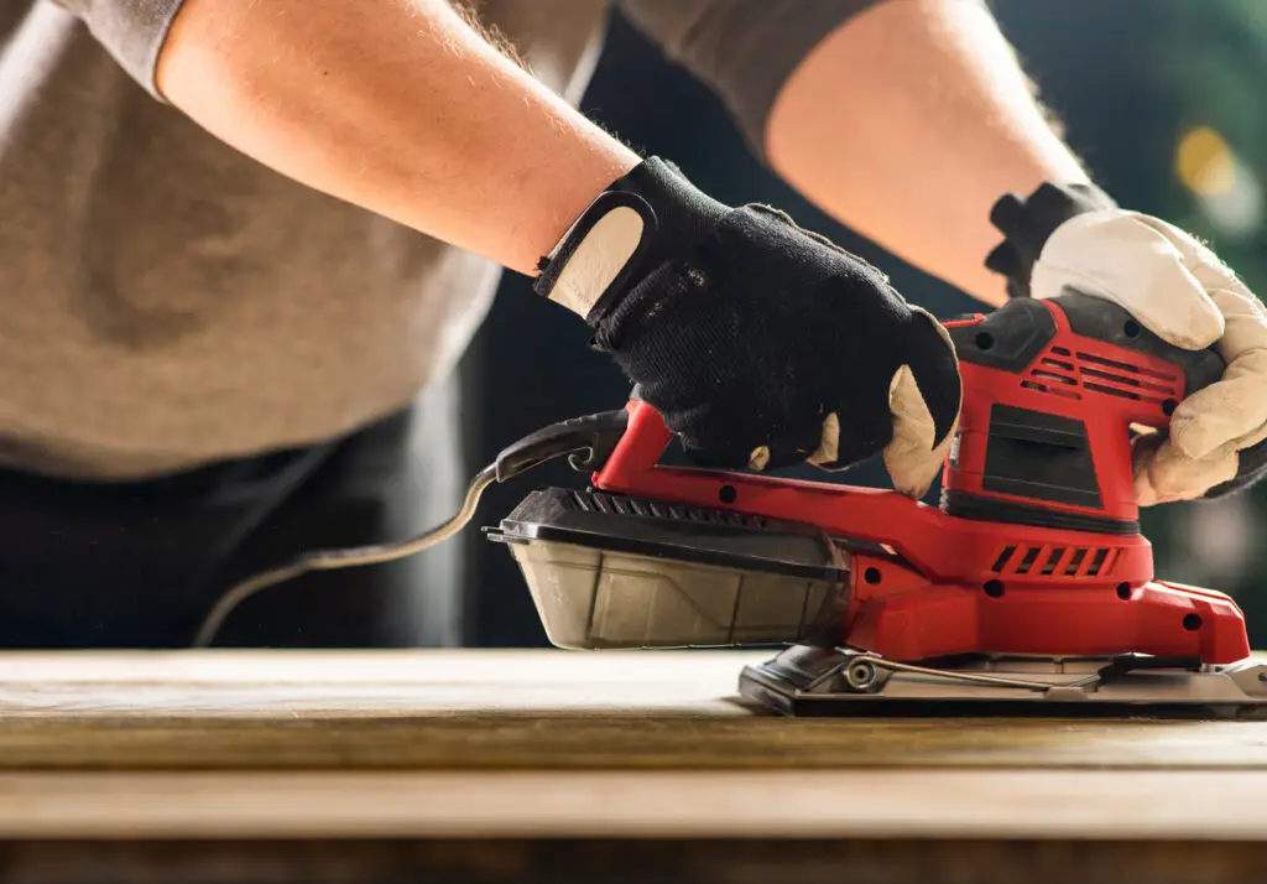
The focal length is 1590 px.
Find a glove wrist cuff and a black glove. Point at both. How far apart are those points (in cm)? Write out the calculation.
Glove wrist cuff: at (624, 239), depth ~ 59.3 cm
Black glove: at (755, 333), depth ~ 59.5 cm
Offset across the image ~ 6.1 cm
Depth offset = 59.5 - 59.3 = 0.2 cm
Straight-line distance = sqrt(offset across the image**2 + depth offset**2) = sqrt(6.1**2 + 0.2**2) = 6.1 cm
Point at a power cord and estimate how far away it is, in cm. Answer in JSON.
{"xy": [496, 471], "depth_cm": 66.3}
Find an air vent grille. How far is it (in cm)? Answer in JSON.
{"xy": [1098, 378], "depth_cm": 67.3}
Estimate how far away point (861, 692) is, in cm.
62.9
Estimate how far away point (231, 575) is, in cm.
87.7
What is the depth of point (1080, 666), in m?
0.652
